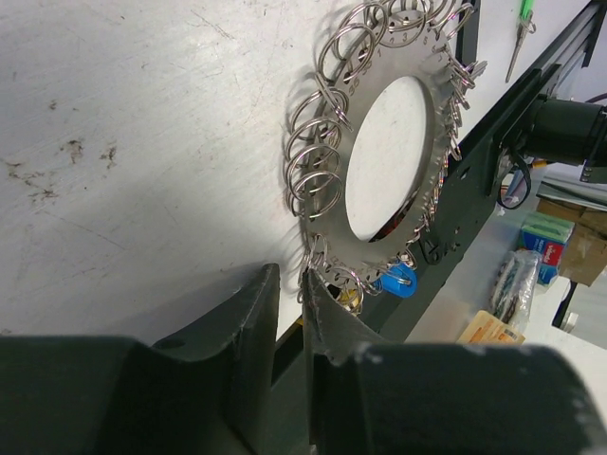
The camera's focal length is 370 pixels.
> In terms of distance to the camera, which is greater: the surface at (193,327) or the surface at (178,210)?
surface at (178,210)
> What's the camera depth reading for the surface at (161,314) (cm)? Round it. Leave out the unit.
12
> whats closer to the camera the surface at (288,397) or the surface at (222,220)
surface at (222,220)
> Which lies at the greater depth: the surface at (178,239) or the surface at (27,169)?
surface at (178,239)
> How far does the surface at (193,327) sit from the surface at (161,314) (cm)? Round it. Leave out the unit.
4
